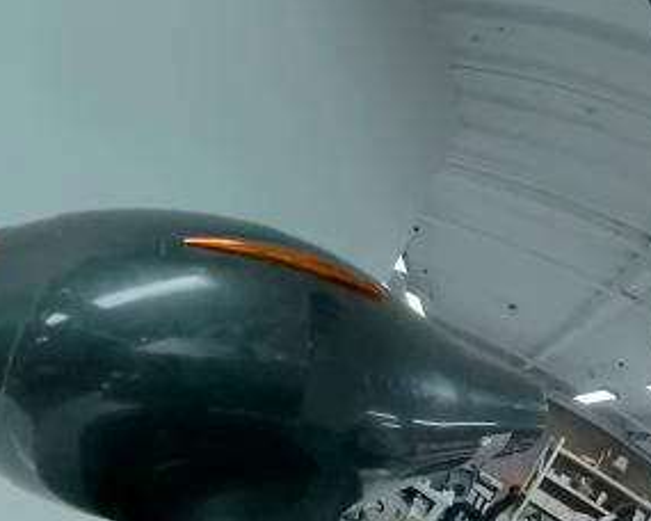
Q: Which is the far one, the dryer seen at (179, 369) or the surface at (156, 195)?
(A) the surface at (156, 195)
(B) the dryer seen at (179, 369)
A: A
